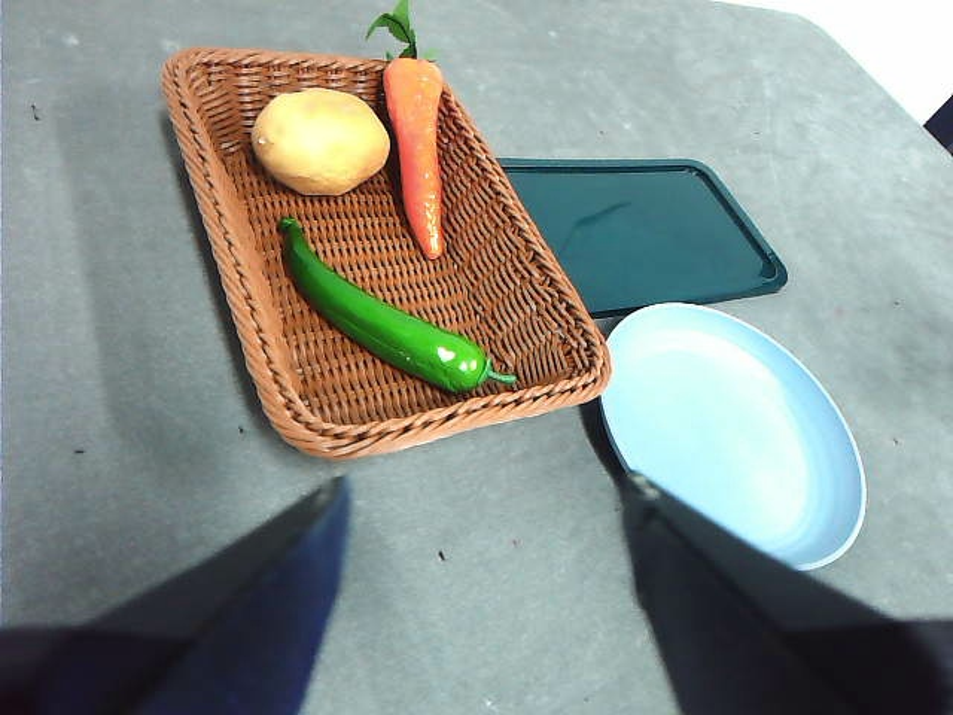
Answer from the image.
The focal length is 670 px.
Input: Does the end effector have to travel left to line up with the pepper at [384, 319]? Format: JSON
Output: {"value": true}
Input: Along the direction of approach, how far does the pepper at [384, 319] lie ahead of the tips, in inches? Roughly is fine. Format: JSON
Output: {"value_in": 9}
